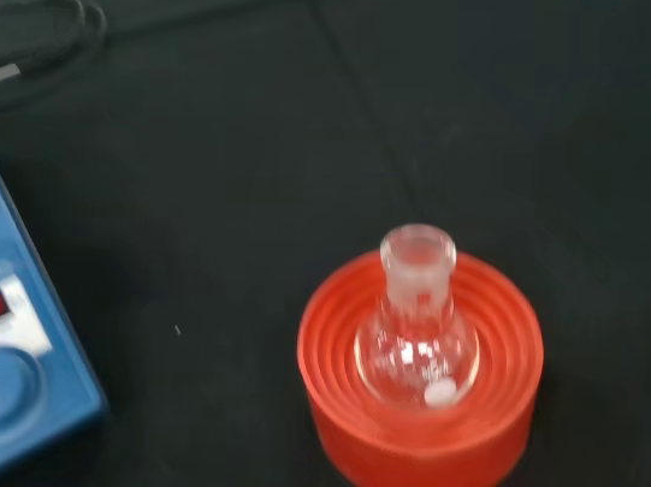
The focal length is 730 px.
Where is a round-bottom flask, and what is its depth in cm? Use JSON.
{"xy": [416, 325], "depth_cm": 27.5}
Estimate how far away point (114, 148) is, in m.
0.473
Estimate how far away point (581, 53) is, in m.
0.484
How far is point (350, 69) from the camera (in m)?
0.502
